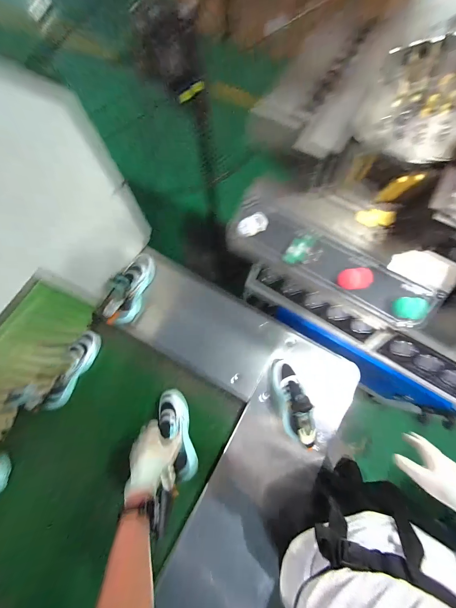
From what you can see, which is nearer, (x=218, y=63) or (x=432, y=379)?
(x=432, y=379)

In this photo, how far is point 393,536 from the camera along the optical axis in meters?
0.393

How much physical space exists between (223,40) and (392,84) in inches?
60.40

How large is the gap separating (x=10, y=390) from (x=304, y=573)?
720 mm

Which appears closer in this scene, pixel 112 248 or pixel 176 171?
pixel 112 248

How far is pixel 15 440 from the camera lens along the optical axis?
0.628 metres

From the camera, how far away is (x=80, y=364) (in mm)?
685

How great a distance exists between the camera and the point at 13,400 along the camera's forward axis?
0.617 meters

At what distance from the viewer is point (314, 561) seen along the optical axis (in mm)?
402

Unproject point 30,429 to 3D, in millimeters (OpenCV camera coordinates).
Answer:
(-528, 337, 649)

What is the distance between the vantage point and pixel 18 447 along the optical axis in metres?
0.632

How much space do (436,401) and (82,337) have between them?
3.893ft

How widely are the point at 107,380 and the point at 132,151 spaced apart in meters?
0.834

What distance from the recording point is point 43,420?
2.173 ft

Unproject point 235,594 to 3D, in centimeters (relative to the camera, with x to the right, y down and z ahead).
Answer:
(1.8, 70.5, 58.6)

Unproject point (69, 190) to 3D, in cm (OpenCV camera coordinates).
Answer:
(-39.9, -28.5, 60.9)

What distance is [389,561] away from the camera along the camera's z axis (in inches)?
13.43

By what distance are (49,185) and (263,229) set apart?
50.4cm

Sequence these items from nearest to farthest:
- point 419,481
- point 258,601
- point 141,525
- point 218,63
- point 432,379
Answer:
point 141,525
point 419,481
point 258,601
point 432,379
point 218,63

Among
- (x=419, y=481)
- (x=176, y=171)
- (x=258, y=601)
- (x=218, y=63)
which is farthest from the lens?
(x=218, y=63)

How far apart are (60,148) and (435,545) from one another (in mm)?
1063

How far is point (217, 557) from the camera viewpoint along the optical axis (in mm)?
608

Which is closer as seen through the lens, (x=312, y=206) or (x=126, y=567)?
(x=126, y=567)
